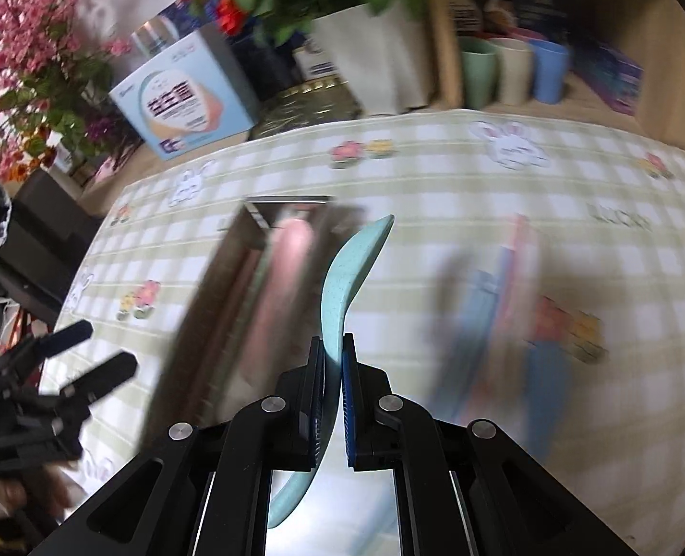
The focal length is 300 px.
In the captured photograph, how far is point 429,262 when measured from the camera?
234 millimetres

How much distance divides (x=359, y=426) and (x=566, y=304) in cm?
20.5

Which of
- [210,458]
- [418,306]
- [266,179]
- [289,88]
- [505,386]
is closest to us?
[210,458]

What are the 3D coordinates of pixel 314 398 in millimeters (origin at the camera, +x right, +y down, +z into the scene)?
(-8, 36, 84)

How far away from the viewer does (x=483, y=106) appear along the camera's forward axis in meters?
0.36

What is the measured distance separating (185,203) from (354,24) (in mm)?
337

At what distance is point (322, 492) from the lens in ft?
0.54

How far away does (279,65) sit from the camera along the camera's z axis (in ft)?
1.65

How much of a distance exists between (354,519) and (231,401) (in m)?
0.13

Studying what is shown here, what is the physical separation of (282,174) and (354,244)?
0.26 m

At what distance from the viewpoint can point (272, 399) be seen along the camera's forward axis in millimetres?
77

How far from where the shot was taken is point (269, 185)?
0.34 metres

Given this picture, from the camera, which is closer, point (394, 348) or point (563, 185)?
point (394, 348)

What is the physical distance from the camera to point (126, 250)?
0.38 meters

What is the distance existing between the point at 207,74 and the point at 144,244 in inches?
12.53

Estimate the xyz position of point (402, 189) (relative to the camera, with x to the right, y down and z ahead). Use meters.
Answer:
(0.060, -0.088, 0.283)

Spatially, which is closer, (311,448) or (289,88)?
(311,448)

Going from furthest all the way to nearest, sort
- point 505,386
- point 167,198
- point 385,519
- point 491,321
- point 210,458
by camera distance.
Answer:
point 167,198, point 491,321, point 505,386, point 385,519, point 210,458

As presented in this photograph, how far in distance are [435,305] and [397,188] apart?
13.1 centimetres

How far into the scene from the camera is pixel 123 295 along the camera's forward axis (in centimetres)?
32.3

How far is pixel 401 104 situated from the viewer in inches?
14.82

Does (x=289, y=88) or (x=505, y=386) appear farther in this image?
(x=289, y=88)

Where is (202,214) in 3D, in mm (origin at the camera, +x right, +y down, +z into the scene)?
(-185, -85, 355)
